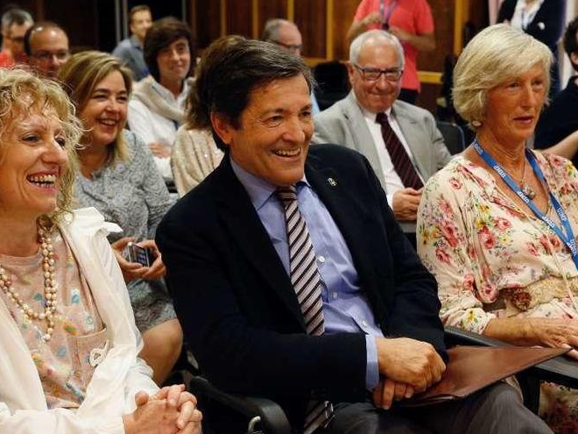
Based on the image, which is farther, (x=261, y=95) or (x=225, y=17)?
(x=225, y=17)

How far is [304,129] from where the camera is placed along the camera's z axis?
6.80 ft

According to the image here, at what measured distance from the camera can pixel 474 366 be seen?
1.99 m

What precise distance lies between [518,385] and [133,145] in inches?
64.9

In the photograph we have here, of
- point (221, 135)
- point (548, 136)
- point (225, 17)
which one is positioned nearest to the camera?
point (221, 135)

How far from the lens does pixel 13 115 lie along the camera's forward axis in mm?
1865

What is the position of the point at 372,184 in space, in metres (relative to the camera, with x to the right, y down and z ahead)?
(0.20, -0.08, 2.27)

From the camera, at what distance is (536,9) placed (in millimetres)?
5580

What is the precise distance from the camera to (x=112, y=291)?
1.96 metres

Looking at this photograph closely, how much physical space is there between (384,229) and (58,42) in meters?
3.74

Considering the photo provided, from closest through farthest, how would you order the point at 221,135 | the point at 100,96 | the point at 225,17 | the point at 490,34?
the point at 221,135, the point at 490,34, the point at 100,96, the point at 225,17

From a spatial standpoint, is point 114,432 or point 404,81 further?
point 404,81

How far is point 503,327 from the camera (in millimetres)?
2291

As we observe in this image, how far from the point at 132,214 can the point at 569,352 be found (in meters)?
1.55

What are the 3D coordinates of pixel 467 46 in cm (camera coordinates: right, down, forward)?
(50, -48, 264)

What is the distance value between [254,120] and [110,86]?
1.33 m

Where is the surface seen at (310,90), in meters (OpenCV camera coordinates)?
(0.05, -0.29, 2.15)

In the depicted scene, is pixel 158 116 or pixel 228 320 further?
pixel 158 116

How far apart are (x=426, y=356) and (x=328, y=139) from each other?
6.67ft

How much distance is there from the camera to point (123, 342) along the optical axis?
77.3 inches

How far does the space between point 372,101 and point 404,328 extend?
207 cm

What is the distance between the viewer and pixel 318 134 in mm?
3876

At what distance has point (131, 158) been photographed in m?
3.20
